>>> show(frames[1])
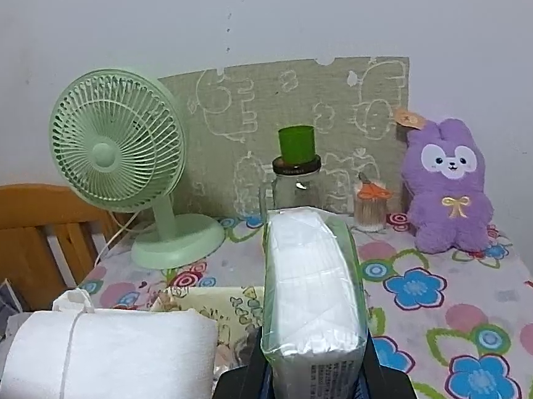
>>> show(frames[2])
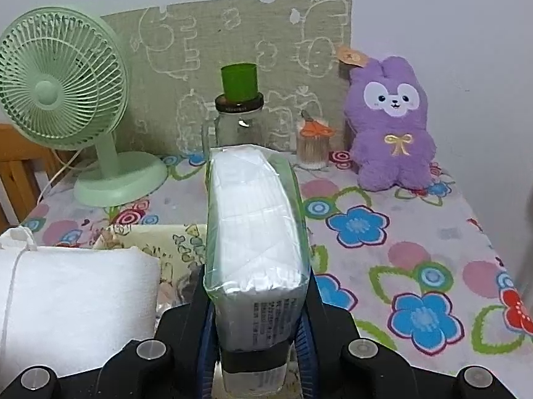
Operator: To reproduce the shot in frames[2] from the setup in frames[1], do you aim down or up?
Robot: down
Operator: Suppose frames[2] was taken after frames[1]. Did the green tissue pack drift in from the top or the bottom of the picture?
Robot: the bottom
